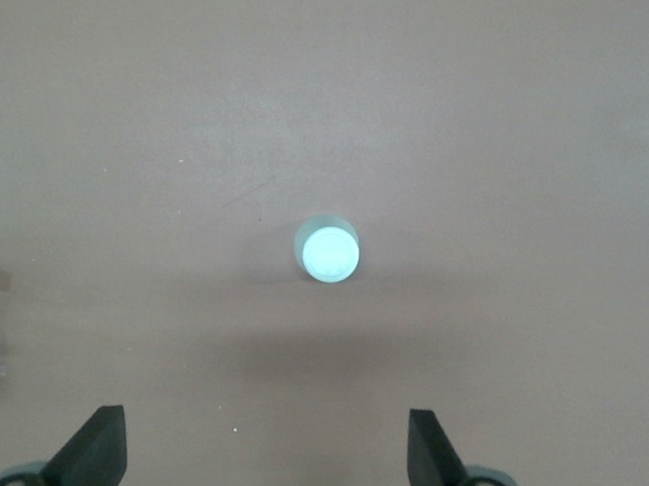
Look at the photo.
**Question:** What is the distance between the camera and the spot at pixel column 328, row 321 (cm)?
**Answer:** 56.8 cm

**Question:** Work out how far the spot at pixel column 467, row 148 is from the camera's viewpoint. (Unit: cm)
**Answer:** 55.4 cm

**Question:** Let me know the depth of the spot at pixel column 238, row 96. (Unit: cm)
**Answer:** 53.5 cm

